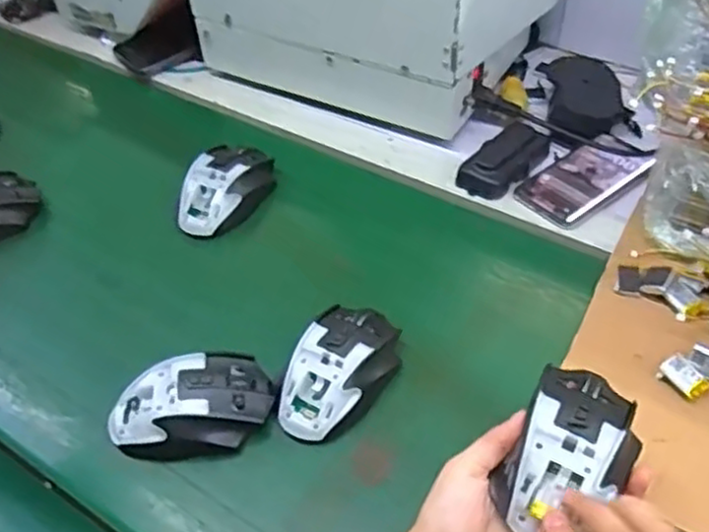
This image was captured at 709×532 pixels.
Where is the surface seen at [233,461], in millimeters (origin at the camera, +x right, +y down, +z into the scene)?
(-86, 140, 504)

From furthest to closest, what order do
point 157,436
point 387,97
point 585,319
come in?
point 387,97 → point 585,319 → point 157,436

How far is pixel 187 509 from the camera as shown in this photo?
482 millimetres

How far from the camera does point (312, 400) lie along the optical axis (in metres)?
0.514

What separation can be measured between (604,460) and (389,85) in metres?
0.449

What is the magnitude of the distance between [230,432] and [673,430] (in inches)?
12.31

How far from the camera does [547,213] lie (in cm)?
64.6

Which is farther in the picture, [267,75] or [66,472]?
[267,75]

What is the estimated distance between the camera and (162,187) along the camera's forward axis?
29.08 inches

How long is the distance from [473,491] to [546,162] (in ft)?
1.330

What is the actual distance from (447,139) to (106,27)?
0.492 meters

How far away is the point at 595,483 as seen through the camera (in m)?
0.386

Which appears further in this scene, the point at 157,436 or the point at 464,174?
the point at 464,174

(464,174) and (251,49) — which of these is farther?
(251,49)

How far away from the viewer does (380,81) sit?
72.1 cm

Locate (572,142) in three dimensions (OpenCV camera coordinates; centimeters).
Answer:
(22.3, -12.7, 72.3)

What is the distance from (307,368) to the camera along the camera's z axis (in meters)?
0.515

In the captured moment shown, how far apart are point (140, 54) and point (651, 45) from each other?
59.8cm

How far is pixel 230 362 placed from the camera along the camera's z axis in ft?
1.744

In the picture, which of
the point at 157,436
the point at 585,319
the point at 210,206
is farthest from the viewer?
the point at 210,206

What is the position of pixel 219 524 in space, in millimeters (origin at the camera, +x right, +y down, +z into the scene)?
(-91, 174, 475)

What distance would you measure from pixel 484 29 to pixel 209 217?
313 millimetres

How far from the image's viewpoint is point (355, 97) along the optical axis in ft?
2.450
